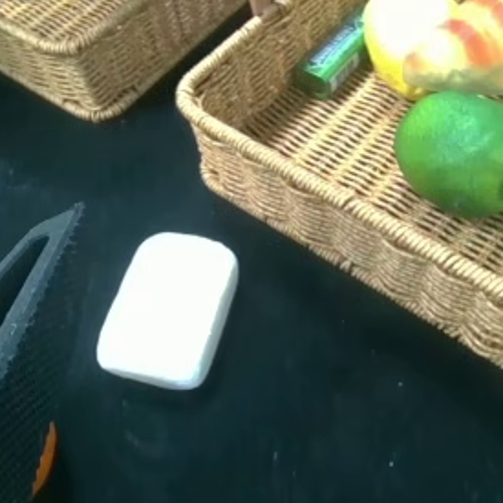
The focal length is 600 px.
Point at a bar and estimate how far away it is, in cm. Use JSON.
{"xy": [171, 308], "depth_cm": 32.3}
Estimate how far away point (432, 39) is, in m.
0.323
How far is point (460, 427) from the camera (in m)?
0.292
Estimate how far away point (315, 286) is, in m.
0.343
